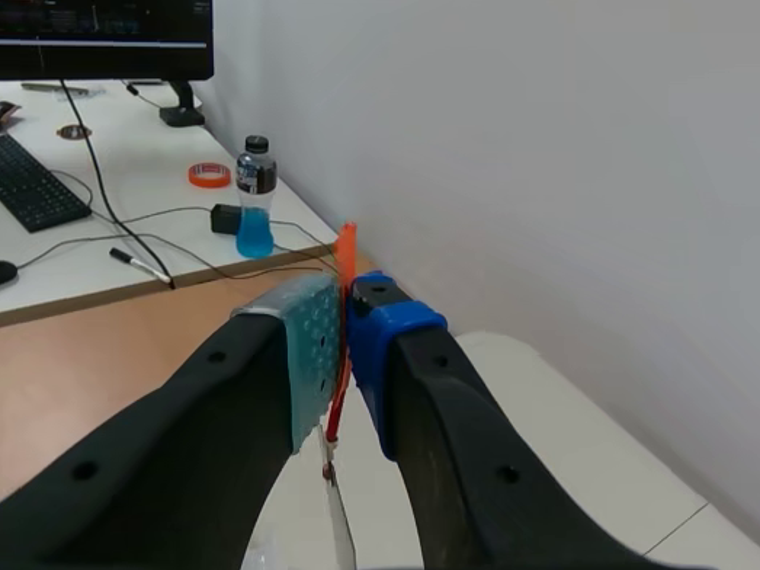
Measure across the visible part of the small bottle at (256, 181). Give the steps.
Physical size: about 22.8 cm
Edge pixels: (256, 135), (256, 258)
Size in pixels = 258 - 135 = 123 px
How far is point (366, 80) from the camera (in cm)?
98.3
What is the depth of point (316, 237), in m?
1.140
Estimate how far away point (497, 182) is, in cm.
80.2
